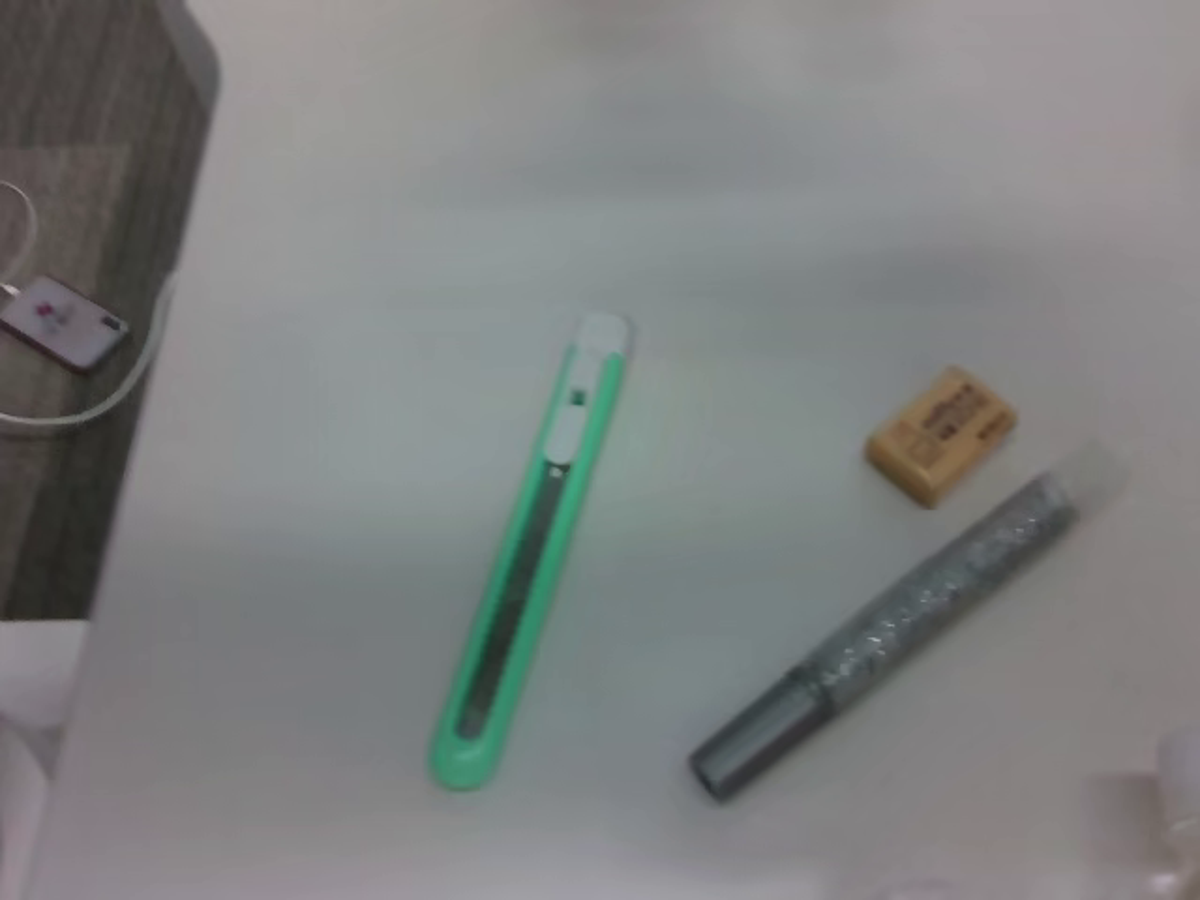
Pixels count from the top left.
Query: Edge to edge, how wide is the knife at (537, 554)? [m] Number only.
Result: 0.016
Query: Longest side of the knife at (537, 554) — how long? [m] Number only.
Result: 0.131
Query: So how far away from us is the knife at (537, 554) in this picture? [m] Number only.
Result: 0.279
